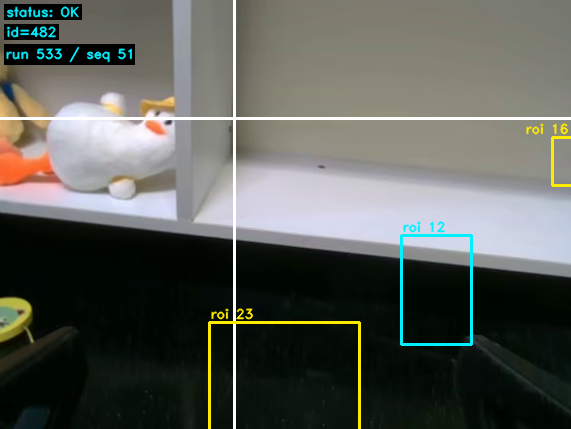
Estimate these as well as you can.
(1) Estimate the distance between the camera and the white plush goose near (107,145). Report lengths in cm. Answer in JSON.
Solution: {"answer_cm": 30.4}
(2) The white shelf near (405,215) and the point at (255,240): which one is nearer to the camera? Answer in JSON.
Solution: {"answer": "point at (255,240)"}
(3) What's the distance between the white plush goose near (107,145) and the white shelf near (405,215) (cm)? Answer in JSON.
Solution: {"answer_cm": 26.6}
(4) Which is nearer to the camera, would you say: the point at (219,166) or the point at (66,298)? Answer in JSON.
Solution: {"answer": "point at (66,298)"}
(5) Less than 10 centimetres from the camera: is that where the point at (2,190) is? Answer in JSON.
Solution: {"answer": false}
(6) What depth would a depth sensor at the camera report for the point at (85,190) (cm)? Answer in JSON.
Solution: {"answer_cm": 32.6}
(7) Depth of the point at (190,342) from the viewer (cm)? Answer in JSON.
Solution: {"answer_cm": 30.5}
